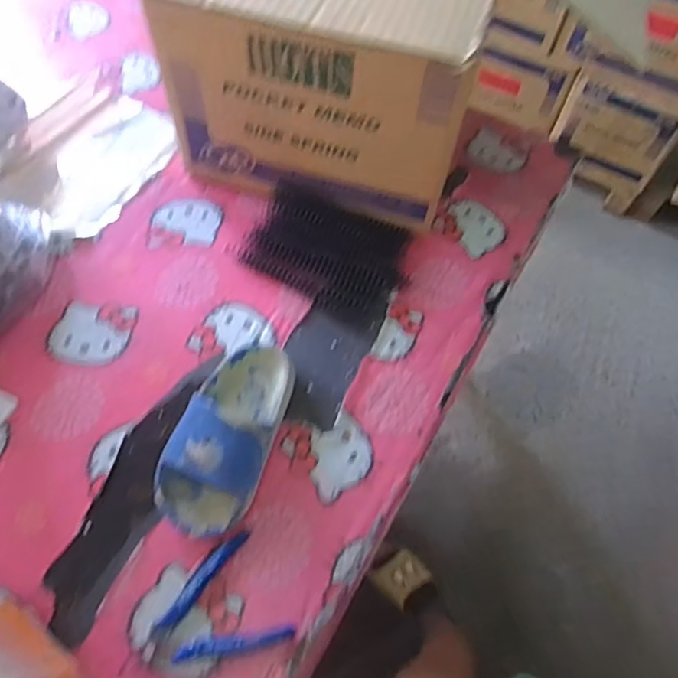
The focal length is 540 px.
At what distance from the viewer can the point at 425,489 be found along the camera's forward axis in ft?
4.398

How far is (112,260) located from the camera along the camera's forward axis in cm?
59.8

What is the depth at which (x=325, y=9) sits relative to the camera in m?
0.324

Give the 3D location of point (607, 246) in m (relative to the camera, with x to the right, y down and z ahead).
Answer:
(0.844, -0.289, 1.709)

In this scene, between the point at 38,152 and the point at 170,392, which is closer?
the point at 170,392

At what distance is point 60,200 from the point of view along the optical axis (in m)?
0.670

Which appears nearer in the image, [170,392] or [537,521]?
[170,392]

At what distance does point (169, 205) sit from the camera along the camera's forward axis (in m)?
0.642

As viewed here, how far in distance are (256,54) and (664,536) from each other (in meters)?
1.417

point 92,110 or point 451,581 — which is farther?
point 451,581

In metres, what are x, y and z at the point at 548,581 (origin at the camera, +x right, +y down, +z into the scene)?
(0.495, 0.575, 1.288)

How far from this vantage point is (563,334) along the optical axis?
5.293 feet

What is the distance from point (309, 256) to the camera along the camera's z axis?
588 mm

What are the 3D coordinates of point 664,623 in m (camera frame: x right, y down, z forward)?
(0.757, 0.661, 1.266)

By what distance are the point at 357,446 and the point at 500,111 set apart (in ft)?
5.521

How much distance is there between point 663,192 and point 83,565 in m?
1.956

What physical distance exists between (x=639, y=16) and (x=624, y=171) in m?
0.473

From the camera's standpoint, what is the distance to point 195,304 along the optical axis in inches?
22.54

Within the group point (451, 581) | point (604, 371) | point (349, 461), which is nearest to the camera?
point (349, 461)

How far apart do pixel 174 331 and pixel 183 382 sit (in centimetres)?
5.8

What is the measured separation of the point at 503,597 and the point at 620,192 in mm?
1365

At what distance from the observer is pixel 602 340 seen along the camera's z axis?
62.87 inches

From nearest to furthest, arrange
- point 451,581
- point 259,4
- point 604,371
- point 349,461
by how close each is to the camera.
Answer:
point 259,4 < point 349,461 < point 451,581 < point 604,371
